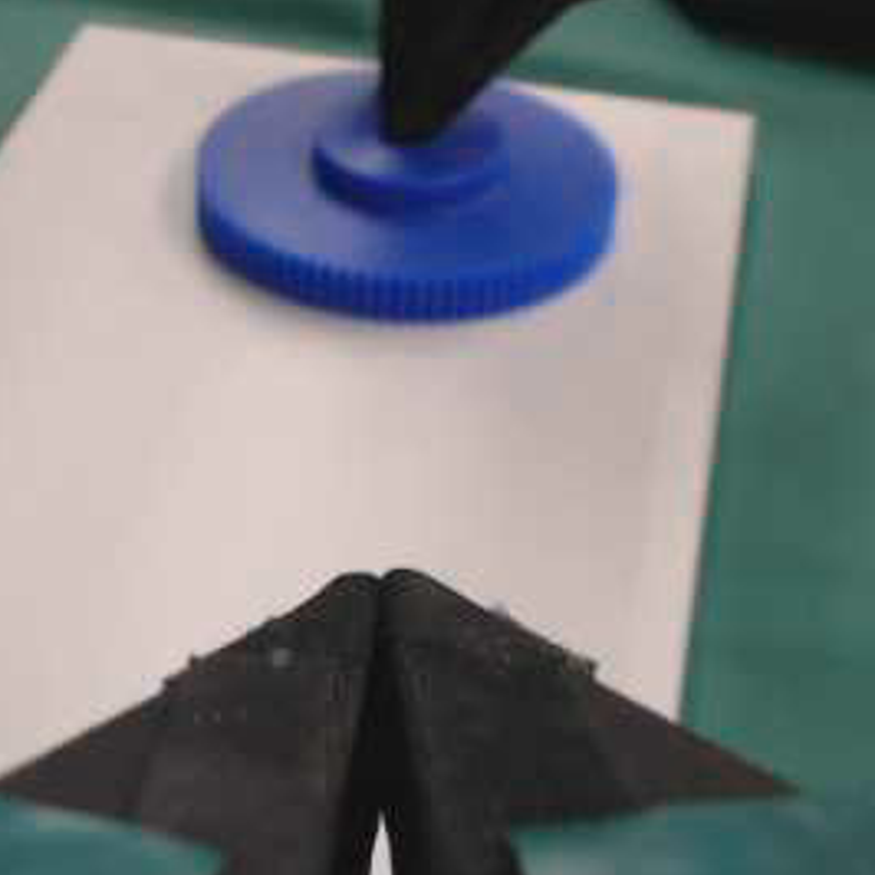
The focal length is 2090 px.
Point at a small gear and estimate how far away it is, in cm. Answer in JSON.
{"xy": [409, 228], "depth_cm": 54.0}
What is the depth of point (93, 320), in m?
0.527
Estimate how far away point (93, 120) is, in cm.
60.9
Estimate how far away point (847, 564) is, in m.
0.465
